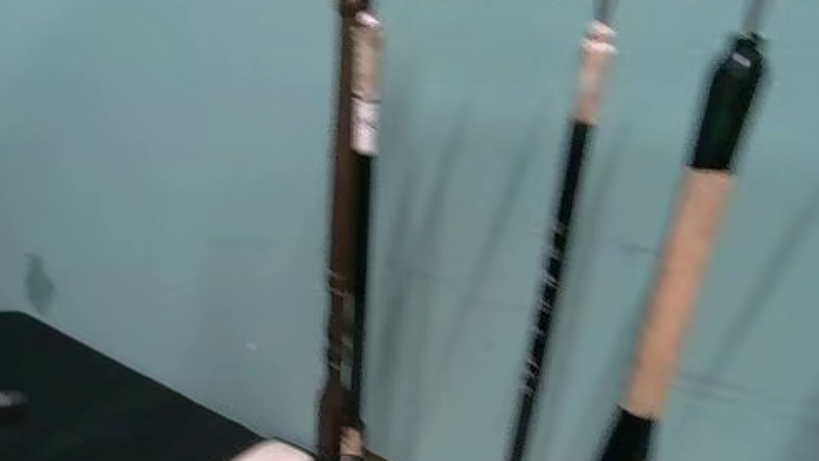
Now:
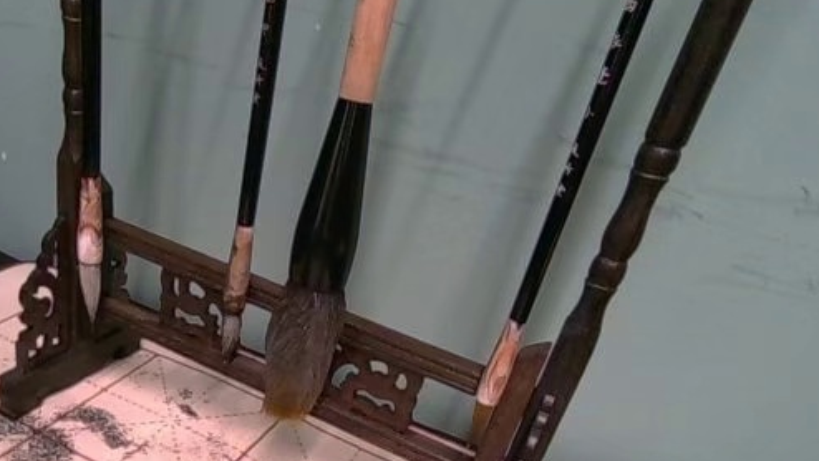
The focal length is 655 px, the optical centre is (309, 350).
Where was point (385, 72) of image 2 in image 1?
[642, 296]
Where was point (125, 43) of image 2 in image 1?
hidden
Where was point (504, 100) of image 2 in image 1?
[793, 330]
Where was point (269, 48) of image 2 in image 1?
[541, 349]
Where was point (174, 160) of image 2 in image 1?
[413, 362]
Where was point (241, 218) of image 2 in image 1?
out of view
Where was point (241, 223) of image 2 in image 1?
out of view
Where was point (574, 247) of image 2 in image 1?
out of view
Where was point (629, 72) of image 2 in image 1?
out of view
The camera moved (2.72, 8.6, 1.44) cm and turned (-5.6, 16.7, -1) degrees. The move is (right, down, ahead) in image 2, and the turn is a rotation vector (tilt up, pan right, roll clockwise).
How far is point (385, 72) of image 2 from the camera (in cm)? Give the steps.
Match in image 1: (642, 296)
Lens distortion: small
Without the rotation = (642, 296) rotated by (5.6, -16.7, 1) degrees = (431, 242)
Shift in y = 242 - 72 = 170 px
Pixels from centre = 242 - 350 = -108 px
Depth = (focal length · move down - pixels from centre · move ahead) / shift = (655 · 8.6 - (-108) · 1.44) / 170 = (5633 - (-155.52)) / 170 = 5788.52 / 170 = 34.1 cm
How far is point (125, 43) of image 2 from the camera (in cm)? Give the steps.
Match in image 1: hidden, so can't triangulate
Depth by eye ≈ 39.2 cm
